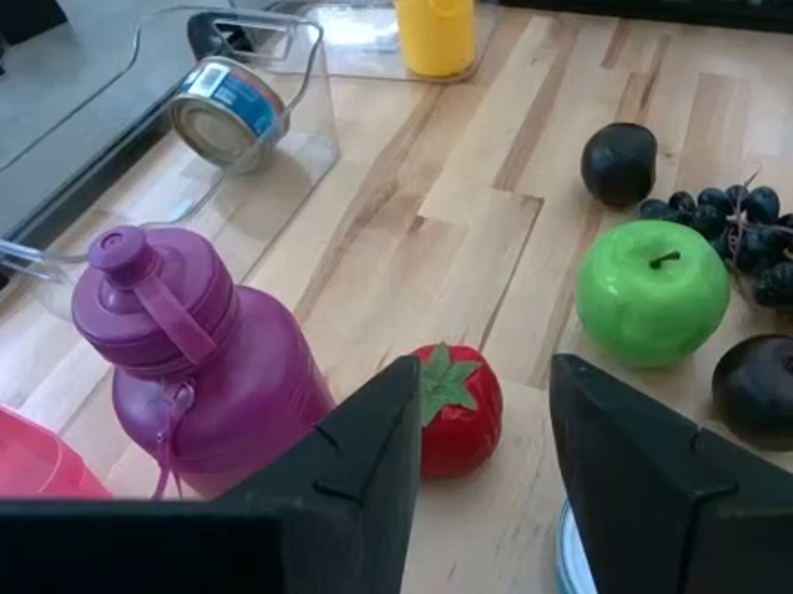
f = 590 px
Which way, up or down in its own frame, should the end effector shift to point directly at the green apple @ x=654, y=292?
down

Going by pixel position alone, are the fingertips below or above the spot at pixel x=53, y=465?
above

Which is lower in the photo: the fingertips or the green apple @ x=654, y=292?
the fingertips

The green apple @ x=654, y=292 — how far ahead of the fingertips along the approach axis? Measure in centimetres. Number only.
17.7

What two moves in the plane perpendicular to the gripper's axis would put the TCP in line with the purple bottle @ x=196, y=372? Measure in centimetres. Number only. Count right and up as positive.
[-9.0, -4.1]

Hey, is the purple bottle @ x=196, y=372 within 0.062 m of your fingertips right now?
nope

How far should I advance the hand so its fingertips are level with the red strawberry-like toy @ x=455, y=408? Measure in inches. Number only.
5.5

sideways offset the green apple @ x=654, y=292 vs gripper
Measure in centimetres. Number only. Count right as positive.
+9.9

